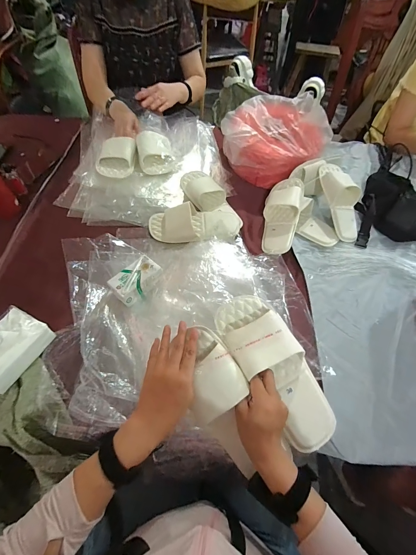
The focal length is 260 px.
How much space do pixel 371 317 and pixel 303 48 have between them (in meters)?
2.036

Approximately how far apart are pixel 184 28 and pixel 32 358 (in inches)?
43.02

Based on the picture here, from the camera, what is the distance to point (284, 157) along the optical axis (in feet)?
2.313

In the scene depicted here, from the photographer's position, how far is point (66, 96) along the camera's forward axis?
1555 millimetres

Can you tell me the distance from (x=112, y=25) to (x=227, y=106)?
0.515 metres

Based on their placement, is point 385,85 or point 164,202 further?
point 385,85

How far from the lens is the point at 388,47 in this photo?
40.18 inches

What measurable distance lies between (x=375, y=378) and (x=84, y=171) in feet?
2.973

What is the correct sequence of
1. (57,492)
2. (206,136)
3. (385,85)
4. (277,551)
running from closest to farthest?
(57,492)
(277,551)
(206,136)
(385,85)

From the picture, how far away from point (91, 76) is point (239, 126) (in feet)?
1.947

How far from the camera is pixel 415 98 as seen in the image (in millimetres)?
826

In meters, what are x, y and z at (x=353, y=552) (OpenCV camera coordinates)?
(0.171, 0.323, 0.304)

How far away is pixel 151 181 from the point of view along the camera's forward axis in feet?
2.415

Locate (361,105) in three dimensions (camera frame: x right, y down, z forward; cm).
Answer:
(69.1, -77.3, 116.6)

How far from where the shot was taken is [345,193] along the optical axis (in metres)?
0.684

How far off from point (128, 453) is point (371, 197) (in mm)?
804

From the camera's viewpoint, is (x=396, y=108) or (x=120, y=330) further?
(x=396, y=108)

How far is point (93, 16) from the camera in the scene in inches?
31.68

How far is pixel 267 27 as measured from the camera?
1.890 m

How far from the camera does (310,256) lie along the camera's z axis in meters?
0.674

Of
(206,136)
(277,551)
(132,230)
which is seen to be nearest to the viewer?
(277,551)

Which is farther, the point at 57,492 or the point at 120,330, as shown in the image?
the point at 120,330

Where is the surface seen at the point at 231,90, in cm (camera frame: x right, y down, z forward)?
(10.3, -82.6, 114.0)
